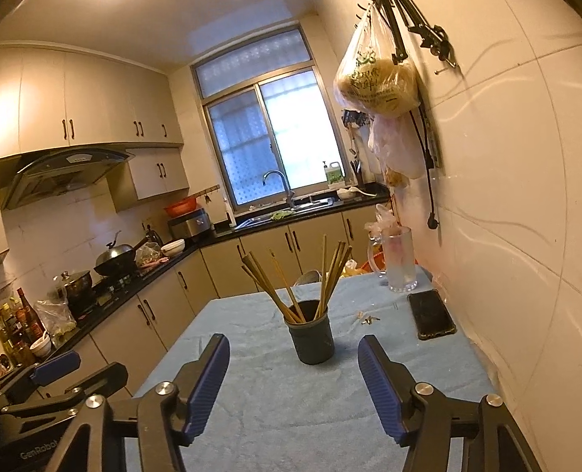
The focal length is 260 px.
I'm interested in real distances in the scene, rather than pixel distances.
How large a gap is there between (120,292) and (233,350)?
0.982 metres

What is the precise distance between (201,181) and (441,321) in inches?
91.81

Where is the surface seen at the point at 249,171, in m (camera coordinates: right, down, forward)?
(-0.390, -0.625, 2.374)

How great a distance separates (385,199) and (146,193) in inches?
67.48

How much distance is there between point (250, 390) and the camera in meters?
0.397

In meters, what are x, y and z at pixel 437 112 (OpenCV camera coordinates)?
(0.371, -0.333, 0.525)

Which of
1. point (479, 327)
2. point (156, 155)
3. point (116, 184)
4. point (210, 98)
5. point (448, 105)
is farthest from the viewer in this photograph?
point (210, 98)

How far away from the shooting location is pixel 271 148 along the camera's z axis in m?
2.255

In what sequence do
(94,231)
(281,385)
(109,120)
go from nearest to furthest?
(281,385) < (109,120) < (94,231)

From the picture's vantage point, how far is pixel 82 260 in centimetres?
130.6

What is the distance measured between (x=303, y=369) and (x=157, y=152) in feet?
7.086

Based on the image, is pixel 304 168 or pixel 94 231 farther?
pixel 304 168

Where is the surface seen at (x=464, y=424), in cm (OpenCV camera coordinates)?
(6.3, 6.4, 5.5)

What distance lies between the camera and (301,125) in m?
2.164

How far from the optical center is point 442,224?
2.373ft

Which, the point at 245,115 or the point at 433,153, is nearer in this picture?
the point at 433,153

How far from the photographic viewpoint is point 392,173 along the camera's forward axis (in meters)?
1.163

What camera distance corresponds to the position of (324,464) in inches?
8.79

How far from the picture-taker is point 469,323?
22.22 inches

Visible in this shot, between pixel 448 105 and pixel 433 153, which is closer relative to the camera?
pixel 448 105

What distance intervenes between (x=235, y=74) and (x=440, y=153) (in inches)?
89.57

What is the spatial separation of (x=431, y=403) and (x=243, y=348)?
1.741ft

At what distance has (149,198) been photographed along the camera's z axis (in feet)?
5.904
